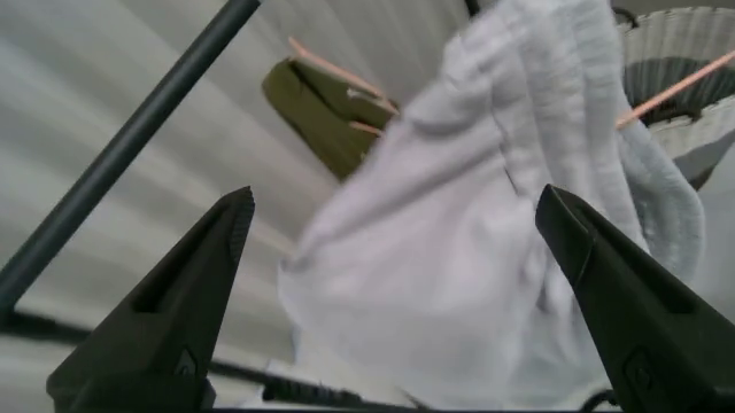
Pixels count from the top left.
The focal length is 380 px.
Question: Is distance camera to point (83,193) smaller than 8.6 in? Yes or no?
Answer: No.

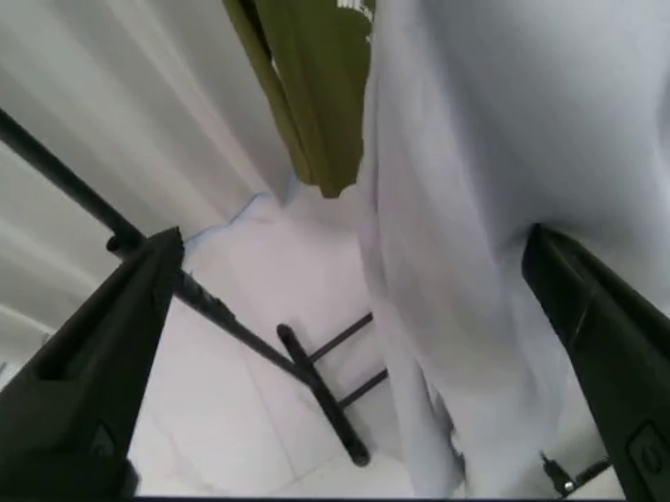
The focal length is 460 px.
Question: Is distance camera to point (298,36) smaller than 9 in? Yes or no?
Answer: No.

